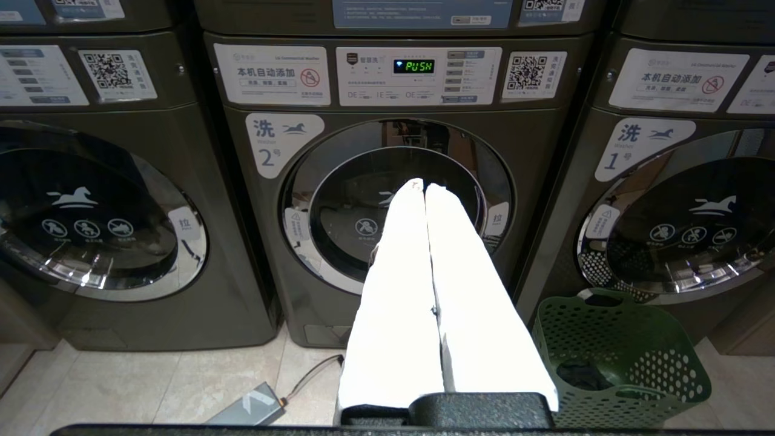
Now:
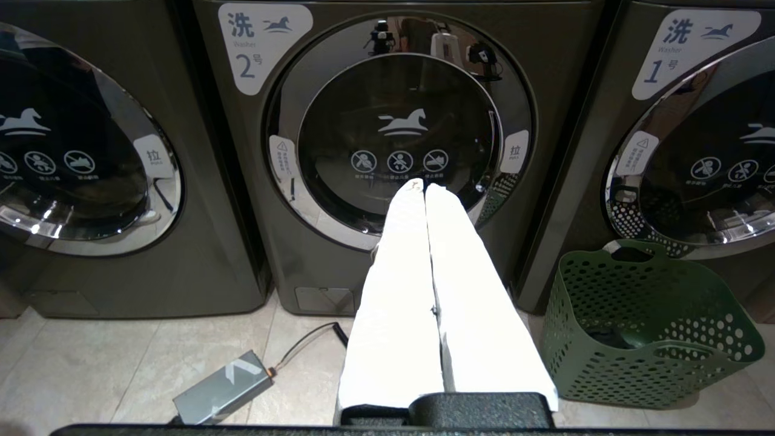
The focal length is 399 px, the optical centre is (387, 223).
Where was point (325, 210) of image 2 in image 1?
[331, 265]
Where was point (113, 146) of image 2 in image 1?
[150, 215]
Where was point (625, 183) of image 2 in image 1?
[593, 244]
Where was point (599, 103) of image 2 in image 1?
[568, 181]
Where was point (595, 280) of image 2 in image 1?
[572, 321]
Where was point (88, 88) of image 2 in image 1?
[132, 173]
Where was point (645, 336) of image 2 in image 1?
[618, 368]
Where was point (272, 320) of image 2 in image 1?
[282, 352]
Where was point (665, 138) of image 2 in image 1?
[625, 210]
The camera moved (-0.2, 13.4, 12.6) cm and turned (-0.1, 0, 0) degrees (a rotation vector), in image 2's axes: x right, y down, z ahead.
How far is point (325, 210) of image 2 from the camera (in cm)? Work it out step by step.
Match in image 1: (331, 265)
Lens distortion: small
With the camera's turn undone = (331, 265) rotated by (0.1, 0, 0) degrees = (331, 264)
Parallax in y = 264 - 210 = 54 px
Pixels from centre = 264 - 223 = 41 px
Depth = (focal length * move down - pixels from centre * move ahead) / parallax = (399 * 13.4 - 41 * 12.6) / 54 = (5346.6 - 516.6) / 54 = 4830 / 54 = 89.4 cm
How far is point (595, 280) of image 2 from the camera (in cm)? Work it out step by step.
Match in image 1: (572, 321)
Lens distortion: small
With the camera's turn undone = (572, 321) rotated by (0.1, 0, 0) degrees = (572, 320)
Parallax in y = 320 - 280 = 40 px
Pixels from centre = 320 - 223 = 97 px
Depth = (focal length * move down - pixels from centre * move ahead) / parallax = (399 * 13.4 - 97 * 12.6) / 40 = (5346.6 - 1222.2) / 40 = 4124.4 / 40 = 103.1 cm
